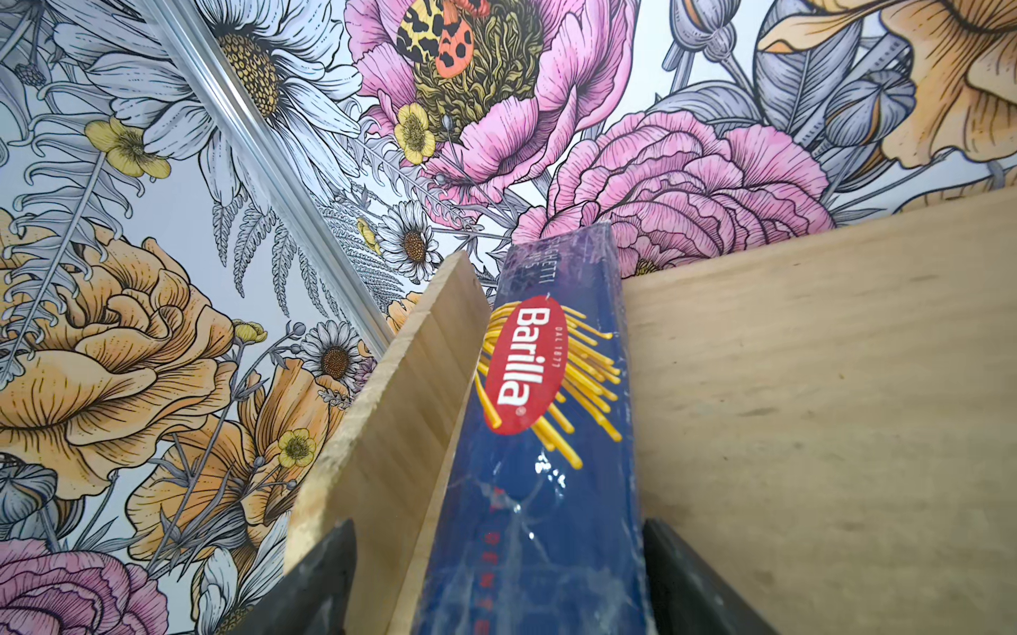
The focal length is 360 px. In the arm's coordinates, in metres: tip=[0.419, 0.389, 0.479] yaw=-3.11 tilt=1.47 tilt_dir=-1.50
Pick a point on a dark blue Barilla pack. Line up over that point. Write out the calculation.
Dark blue Barilla pack: at (534, 567)
Spot straight below the gripper: (494, 540)
Error right in the image ≈ 0.011 m
Error up in the image ≈ -0.010 m
Image right, in the arm's axes = (cos(yaw), sin(yaw)) = (cos(-3.11), sin(-3.11)) = (-1.000, -0.032)
Image up, in the arm's axes = (-sin(yaw), cos(yaw)) = (0.032, -1.000)
Move = error right * image right + error up * image up = 0.011 * (-1.000, -0.032) + (-0.010) * (0.032, -1.000) = (-0.011, 0.010) m
Target = tip + move = (0.419, 0.389) + (-0.011, 0.010) = (0.408, 0.399) m
Length of the move = sqrt((-0.011)^2 + 0.010^2) = 0.015 m
Lined up before moving (within 0.02 m)? 0.015 < 0.02, so yes
